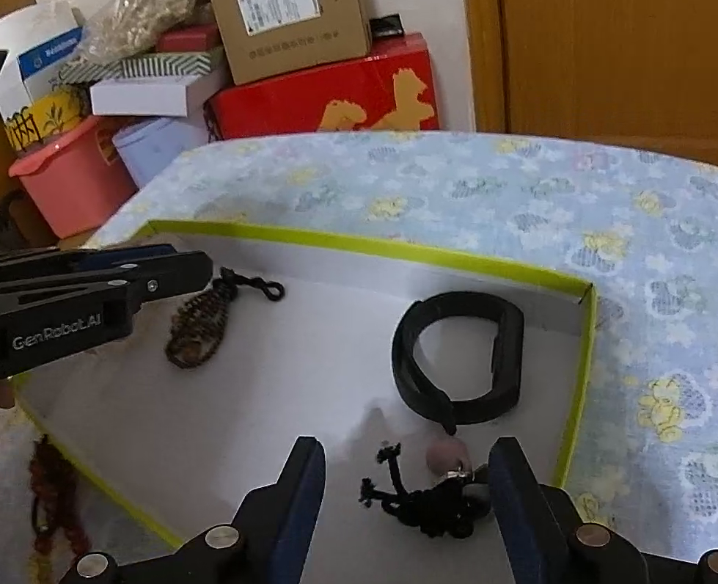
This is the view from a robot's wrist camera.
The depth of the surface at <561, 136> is 87.6 cm.
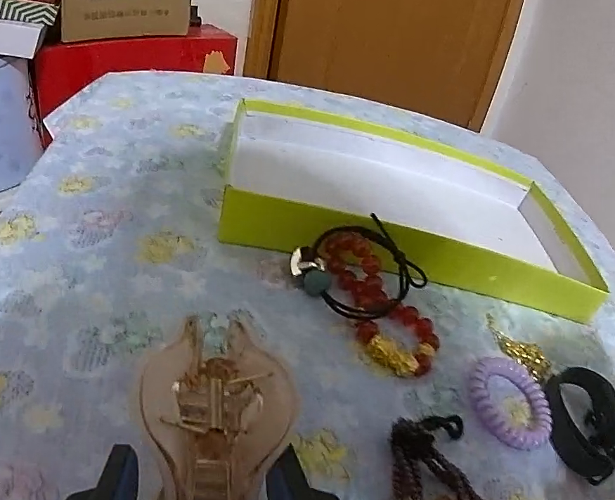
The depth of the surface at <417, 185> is 35.2 cm.
